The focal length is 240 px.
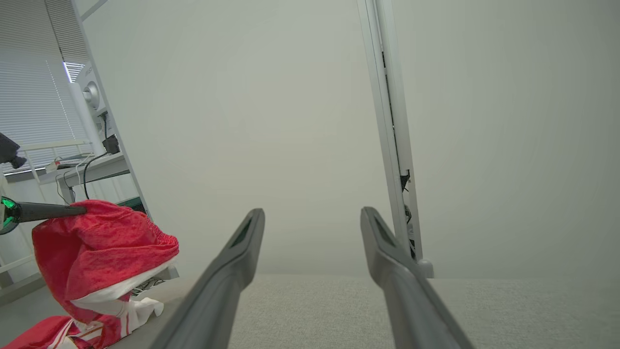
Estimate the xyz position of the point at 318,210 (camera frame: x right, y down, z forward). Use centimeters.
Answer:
(2.9, 11.0, 71.3)

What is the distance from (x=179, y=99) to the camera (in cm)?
79.0

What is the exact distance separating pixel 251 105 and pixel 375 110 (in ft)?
1.16

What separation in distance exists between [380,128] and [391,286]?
0.57 meters

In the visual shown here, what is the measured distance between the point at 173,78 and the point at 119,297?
674 millimetres

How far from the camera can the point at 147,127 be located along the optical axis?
87.2cm

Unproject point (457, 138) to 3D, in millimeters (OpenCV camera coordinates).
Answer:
(342, -80, 550)

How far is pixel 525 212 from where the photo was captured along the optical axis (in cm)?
53.4

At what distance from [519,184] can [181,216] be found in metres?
1.05

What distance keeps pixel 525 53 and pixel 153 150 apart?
111.4 centimetres

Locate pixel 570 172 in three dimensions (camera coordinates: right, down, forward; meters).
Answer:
(0.555, -0.001, 0.485)

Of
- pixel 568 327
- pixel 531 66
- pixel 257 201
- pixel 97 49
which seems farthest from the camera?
pixel 97 49

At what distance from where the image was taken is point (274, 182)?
0.74m

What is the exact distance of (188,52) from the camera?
0.73 meters

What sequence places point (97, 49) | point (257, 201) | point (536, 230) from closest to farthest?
point (536, 230)
point (257, 201)
point (97, 49)

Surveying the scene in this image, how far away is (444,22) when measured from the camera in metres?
0.50

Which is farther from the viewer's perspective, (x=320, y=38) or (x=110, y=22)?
(x=110, y=22)

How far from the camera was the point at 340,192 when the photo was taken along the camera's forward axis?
0.68m

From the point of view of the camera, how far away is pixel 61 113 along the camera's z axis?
1907mm

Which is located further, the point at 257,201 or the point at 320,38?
the point at 257,201

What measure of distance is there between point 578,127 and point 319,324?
2.062 feet

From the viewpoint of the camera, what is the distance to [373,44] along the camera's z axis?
0.56 m
